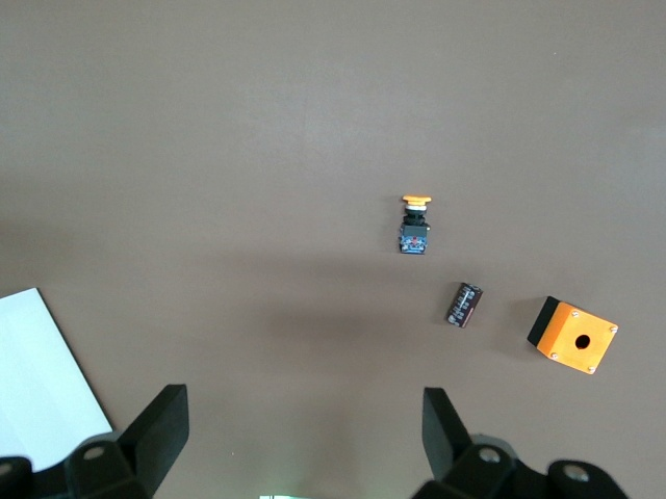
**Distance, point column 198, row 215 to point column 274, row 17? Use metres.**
0.288m

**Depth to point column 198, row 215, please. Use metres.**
0.577m

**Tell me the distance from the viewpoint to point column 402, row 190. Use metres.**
0.571m

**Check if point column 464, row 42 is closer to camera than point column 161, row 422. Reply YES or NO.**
NO

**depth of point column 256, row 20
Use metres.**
0.529m

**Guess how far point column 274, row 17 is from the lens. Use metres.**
0.529m

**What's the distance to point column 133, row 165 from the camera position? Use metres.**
0.564m

